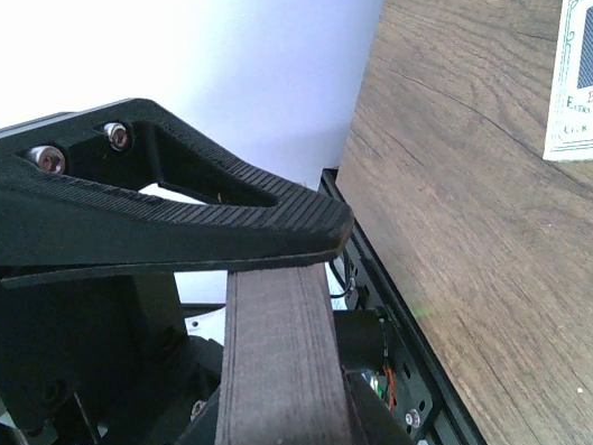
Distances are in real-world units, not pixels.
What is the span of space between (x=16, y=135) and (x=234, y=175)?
0.056m

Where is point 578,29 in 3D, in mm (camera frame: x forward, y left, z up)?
(232, -147, 100)

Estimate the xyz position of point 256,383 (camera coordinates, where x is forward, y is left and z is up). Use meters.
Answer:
(0.060, 0.006, -0.023)

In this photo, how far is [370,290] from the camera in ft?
1.567

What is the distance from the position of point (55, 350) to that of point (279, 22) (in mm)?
527

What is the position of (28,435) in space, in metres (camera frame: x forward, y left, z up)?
(0.115, 0.074, -0.058)

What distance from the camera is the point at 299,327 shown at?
0.069 meters

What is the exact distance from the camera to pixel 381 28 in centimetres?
50.4

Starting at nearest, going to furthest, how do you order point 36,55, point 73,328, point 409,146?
point 73,328
point 409,146
point 36,55

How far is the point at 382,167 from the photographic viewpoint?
1.595 feet

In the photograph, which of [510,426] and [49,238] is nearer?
[49,238]

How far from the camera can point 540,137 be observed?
276mm

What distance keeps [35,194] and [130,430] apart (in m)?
0.077

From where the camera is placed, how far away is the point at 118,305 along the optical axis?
0.459 feet

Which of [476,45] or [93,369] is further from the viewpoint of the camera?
[476,45]

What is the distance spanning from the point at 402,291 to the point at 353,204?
6.37 inches

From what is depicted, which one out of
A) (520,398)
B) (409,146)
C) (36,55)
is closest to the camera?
(520,398)

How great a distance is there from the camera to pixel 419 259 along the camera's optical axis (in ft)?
1.321

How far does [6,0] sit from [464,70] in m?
0.496

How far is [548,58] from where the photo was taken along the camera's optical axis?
273 mm

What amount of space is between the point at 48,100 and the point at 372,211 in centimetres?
43.1

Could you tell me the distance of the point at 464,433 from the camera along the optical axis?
325 mm

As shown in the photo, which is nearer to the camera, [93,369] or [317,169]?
[93,369]
